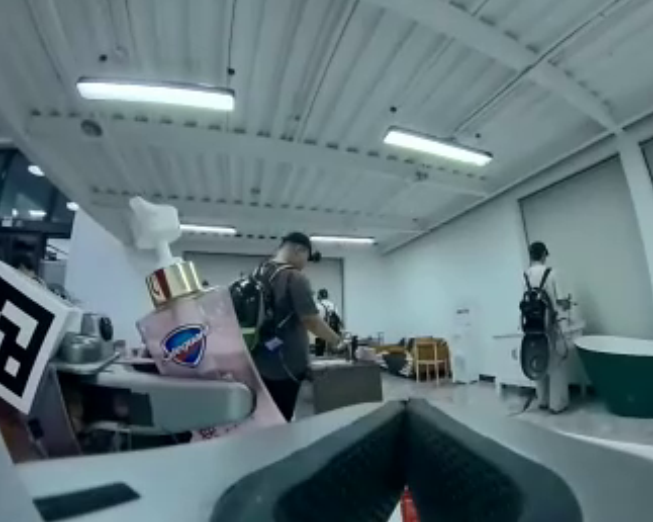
the camera and the spot at pixel <627, 342> more than 1 meter apart? Reply YES or NO.
YES
Tell me how far into the scene the spot at pixel <421, 316> sits, measured from the camera. (Unit: m) Leave out the unit.
5.70
What's the z-distance of the spot at pixel <472, 124> from the camera in m? Leave out the unit.
2.75
is the camera less than 8.4 meters away from the spot at pixel <231, 158>
Reply YES or NO.
YES
